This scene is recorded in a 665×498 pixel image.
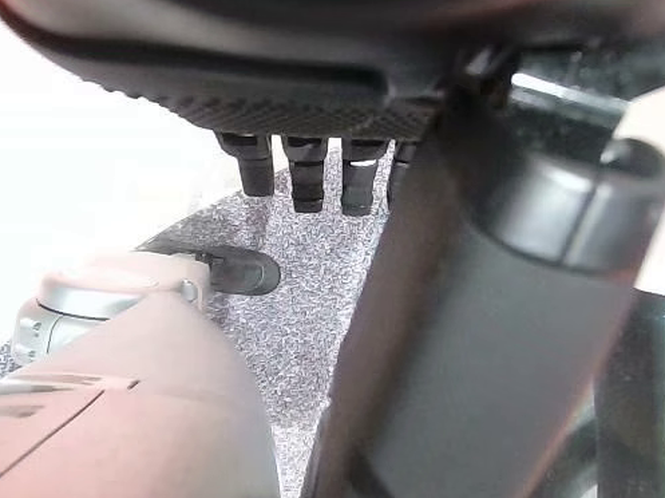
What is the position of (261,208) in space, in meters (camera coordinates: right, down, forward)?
(-0.108, -0.062, 0.610)

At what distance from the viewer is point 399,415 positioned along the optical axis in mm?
68

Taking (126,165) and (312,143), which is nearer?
(312,143)

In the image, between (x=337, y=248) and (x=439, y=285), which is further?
(x=337, y=248)

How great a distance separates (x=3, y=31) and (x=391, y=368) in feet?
2.35

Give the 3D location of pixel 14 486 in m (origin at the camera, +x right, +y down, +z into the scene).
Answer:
(-0.082, 0.061, 0.105)

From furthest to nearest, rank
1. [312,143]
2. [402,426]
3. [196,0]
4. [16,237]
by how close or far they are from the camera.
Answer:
[16,237] → [312,143] → [402,426] → [196,0]

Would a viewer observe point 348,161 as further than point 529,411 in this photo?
Yes

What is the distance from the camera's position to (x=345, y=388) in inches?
3.28

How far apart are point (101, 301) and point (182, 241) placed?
33.9cm

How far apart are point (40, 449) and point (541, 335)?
135mm

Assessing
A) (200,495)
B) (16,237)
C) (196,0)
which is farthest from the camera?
(16,237)

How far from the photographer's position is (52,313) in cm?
24.5

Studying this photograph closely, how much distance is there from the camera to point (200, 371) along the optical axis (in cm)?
16.5

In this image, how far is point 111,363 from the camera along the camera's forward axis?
158mm

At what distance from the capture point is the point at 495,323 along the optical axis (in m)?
0.06

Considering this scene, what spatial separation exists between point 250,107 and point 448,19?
0.04 metres

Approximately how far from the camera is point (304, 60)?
55 millimetres

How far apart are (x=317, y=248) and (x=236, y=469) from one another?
0.50 meters

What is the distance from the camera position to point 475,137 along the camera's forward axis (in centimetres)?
5.7

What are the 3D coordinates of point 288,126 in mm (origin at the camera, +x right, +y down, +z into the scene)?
(-9, -25, 81)

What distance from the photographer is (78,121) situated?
1.802 ft

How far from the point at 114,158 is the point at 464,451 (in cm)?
61.4
